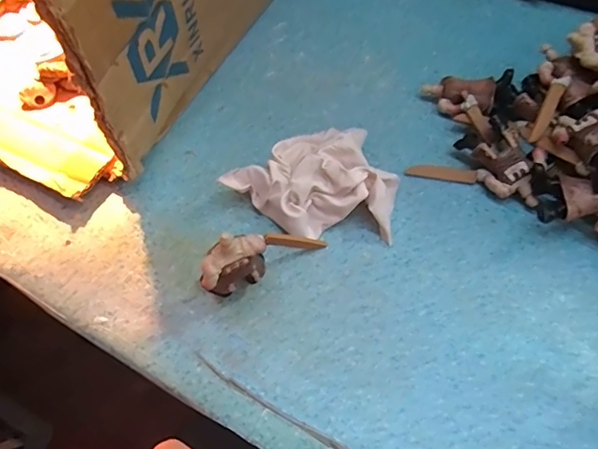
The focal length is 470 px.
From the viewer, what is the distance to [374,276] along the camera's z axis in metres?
0.27

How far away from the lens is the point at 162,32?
0.27 meters

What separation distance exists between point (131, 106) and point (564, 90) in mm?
266

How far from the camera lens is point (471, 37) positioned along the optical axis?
374 millimetres

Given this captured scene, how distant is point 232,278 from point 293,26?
0.24 meters

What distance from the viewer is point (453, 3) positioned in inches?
15.58

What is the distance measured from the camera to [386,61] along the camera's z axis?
36.1 centimetres

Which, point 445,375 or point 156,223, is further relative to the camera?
point 156,223

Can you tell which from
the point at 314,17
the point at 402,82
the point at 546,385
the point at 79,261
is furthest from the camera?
the point at 314,17

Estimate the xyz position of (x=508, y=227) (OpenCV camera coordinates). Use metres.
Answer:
(0.129, 0.002, 0.287)

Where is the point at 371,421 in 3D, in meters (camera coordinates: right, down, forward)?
(0.036, 0.098, 0.233)

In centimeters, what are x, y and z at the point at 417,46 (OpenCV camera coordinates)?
(9.4, -14.1, 37.0)

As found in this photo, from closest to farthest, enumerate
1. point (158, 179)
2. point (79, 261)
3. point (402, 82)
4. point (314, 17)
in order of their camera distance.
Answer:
point (79, 261)
point (158, 179)
point (402, 82)
point (314, 17)

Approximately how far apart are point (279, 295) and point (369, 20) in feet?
0.82

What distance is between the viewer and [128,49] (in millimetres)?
248

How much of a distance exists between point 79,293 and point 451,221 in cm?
22.6

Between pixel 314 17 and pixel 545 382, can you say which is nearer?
pixel 545 382

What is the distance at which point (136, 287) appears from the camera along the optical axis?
0.889 ft

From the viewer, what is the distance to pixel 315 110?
339 mm

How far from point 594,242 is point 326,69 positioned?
21.7cm

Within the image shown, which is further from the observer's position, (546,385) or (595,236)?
(595,236)

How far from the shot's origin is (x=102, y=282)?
27.1 cm

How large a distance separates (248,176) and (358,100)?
11.2 cm
